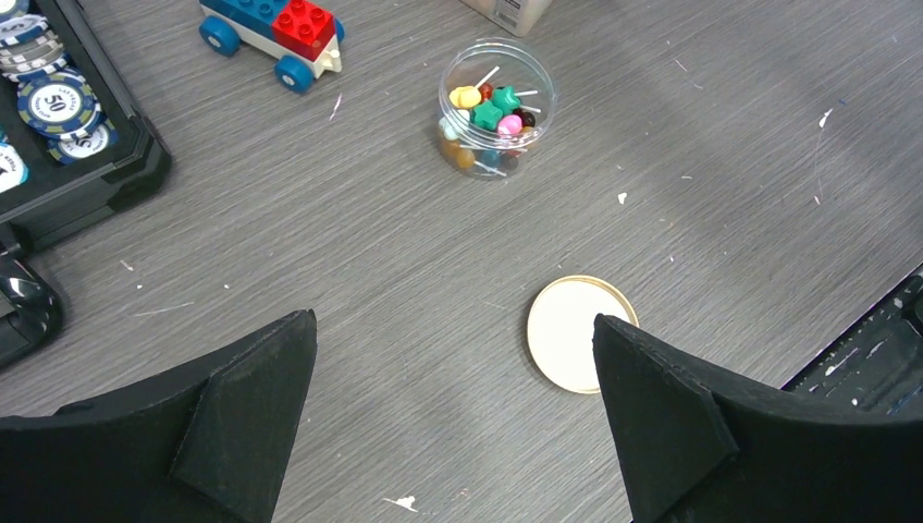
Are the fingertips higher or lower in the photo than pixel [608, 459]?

higher

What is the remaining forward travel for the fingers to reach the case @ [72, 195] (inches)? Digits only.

5.1

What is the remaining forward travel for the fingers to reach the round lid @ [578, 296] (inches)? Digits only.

5.0

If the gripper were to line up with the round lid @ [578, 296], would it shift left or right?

right

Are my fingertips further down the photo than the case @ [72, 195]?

yes

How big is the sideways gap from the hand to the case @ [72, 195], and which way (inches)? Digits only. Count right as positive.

-9.1

